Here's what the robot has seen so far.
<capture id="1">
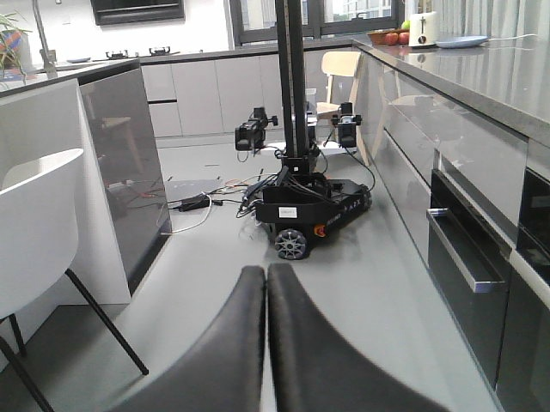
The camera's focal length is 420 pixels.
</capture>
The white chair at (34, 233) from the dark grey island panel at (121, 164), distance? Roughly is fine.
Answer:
0.9 meters
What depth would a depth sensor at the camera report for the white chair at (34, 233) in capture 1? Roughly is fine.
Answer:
1.0 meters
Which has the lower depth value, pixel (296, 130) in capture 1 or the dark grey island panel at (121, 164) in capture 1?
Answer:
the dark grey island panel at (121, 164) in capture 1
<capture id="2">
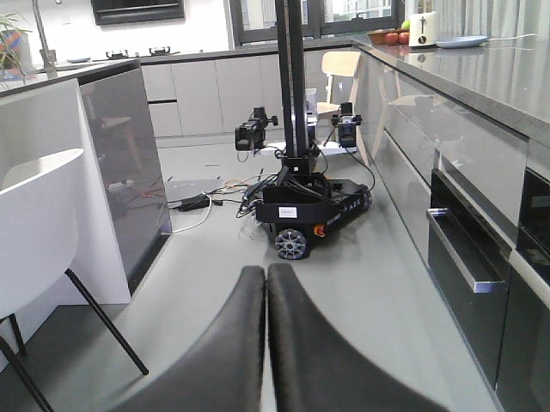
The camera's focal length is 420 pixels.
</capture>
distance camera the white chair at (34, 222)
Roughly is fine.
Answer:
0.9 meters
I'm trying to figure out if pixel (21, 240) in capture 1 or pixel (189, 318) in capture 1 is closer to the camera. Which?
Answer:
pixel (21, 240) in capture 1
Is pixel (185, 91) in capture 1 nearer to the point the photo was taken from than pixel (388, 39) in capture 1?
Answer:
no
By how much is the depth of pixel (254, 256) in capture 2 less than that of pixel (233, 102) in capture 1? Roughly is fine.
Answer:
2.0 meters
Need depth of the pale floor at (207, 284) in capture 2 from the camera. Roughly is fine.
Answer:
1.9 meters
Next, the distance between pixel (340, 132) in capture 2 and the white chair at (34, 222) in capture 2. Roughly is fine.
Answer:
1.4 meters
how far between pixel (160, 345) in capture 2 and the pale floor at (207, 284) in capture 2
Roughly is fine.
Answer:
0.4 meters
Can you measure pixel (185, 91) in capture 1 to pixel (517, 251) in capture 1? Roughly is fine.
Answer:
3.6 meters
